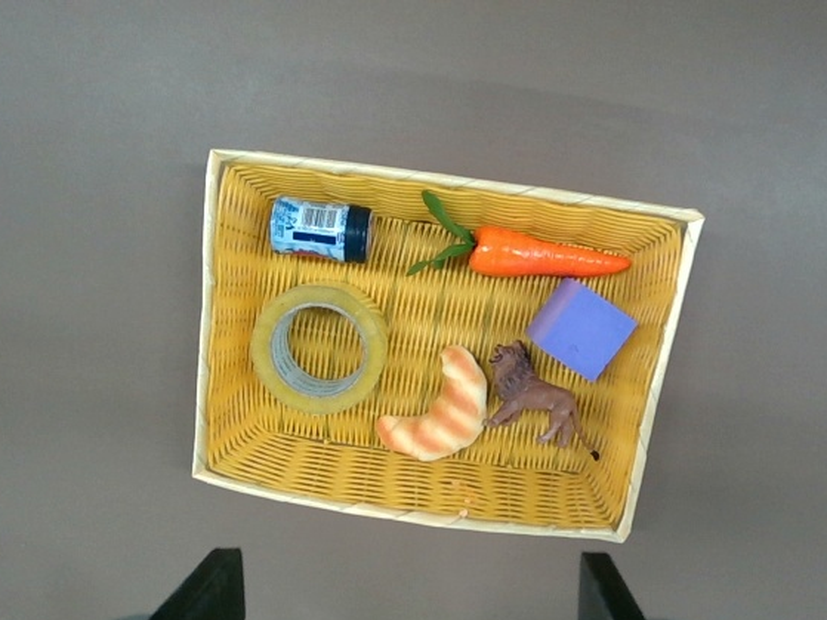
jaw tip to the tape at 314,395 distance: 35.0 cm.
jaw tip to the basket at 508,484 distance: 38.8 cm.
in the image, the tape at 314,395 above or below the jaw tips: Above.
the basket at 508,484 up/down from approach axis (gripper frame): Down 10.4 cm.
